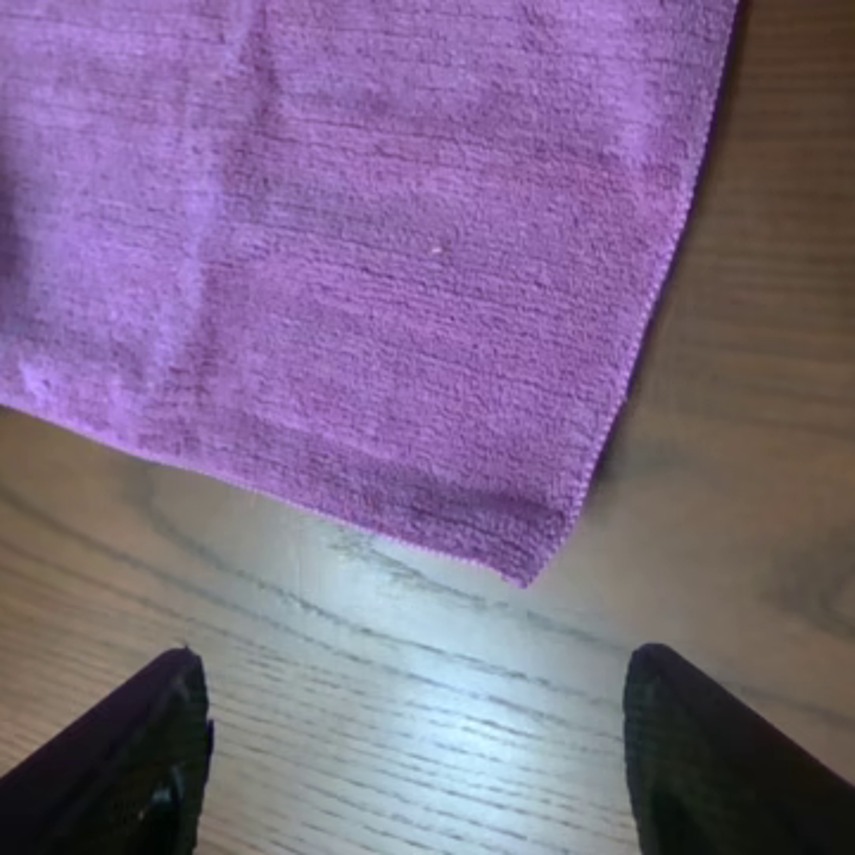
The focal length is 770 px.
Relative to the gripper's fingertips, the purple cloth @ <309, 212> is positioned 3 centimetres to the left, 3 centimetres up and 19 centimetres forward.
